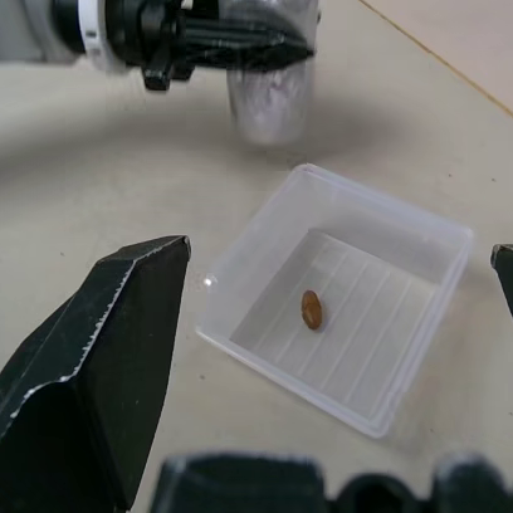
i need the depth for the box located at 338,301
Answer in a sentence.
Looking through the camera, the box located at 338,301 is about 27.1 centimeters away.
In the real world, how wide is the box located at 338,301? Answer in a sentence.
The box located at 338,301 is roughly 11.1 centimeters across.
